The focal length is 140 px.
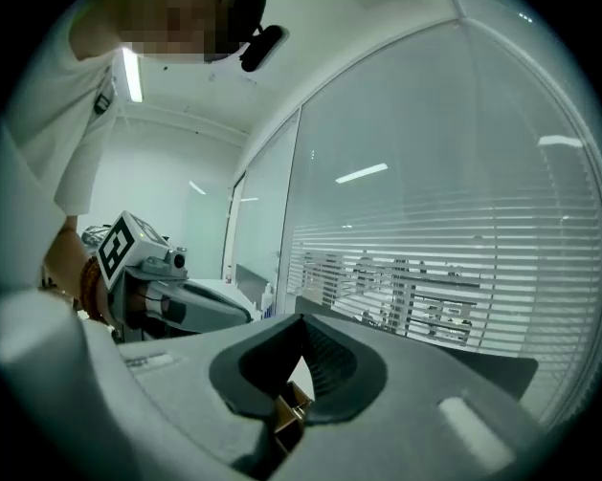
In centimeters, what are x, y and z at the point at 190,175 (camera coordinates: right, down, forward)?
(-221.0, -130.9, 236.1)

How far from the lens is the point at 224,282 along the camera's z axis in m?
1.598

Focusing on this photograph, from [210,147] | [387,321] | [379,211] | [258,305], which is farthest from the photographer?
[210,147]

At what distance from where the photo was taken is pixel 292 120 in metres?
1.047

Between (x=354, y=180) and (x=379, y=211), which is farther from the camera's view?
(x=354, y=180)

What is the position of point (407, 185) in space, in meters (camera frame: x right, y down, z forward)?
(0.321, -0.169, 0.363)

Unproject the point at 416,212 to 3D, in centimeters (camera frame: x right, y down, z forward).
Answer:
(32.5, -7.9, 33.7)

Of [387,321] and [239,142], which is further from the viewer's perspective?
[239,142]

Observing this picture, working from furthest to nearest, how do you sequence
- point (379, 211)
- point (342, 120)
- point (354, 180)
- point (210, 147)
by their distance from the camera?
point (210, 147)
point (342, 120)
point (354, 180)
point (379, 211)

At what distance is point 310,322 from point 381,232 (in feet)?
1.345

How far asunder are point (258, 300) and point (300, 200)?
2.430 ft

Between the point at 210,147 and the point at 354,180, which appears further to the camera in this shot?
the point at 210,147

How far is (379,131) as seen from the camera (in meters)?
0.445

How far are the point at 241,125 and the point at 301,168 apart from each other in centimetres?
268.5

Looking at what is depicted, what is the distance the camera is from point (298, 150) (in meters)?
0.894

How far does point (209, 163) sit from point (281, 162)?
2506 millimetres

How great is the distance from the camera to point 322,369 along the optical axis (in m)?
0.074

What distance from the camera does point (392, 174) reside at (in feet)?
1.318

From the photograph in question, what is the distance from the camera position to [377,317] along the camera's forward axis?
363mm

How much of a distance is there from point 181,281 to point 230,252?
1.983 metres

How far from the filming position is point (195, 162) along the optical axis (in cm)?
238.6

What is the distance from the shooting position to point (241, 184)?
2.163m

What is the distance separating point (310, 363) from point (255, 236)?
1201 millimetres
